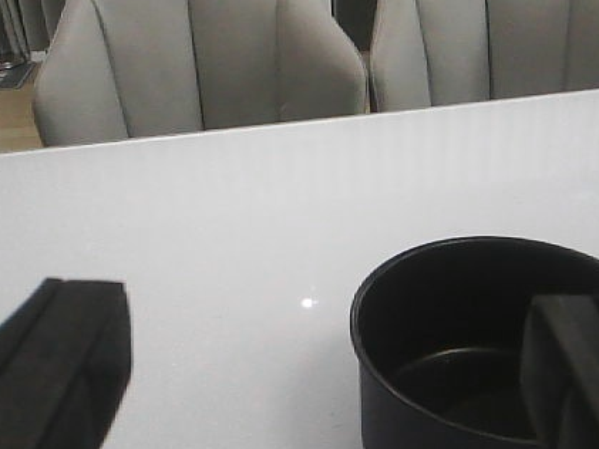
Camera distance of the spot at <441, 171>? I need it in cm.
about 72.7 cm
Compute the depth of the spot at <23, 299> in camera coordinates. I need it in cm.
about 56.7 cm
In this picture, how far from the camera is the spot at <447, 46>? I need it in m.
about 1.117 m
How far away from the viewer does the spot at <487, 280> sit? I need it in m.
about 0.448 m
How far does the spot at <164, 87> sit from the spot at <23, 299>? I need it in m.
about 0.558 m
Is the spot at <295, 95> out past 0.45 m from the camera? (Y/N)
Y
